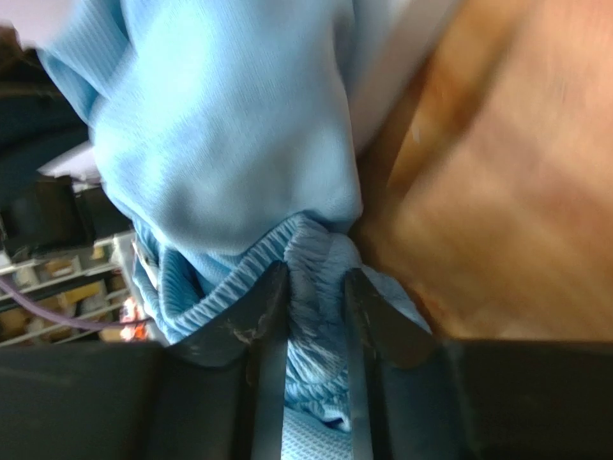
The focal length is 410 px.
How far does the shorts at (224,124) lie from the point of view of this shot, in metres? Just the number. 0.117
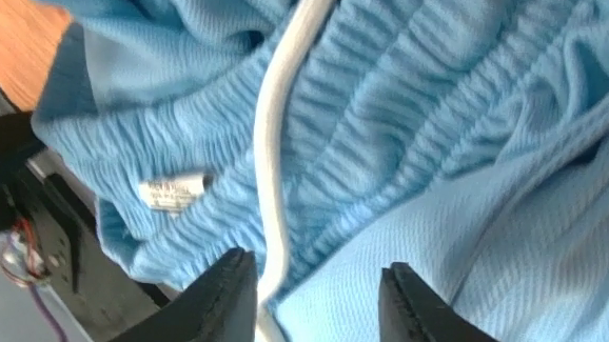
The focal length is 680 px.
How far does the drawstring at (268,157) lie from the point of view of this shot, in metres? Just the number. 0.170
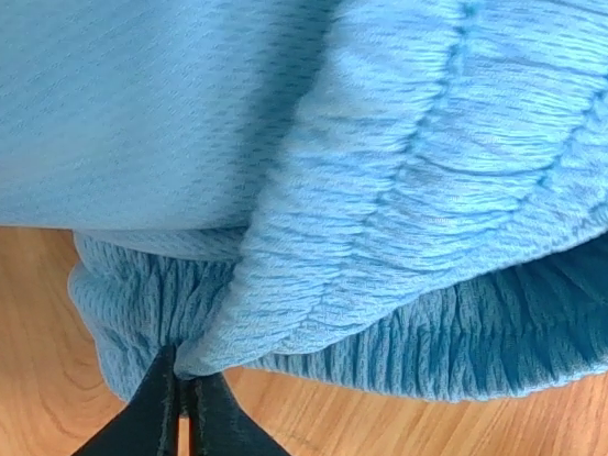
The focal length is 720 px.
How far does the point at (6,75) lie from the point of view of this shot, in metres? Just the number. 0.096
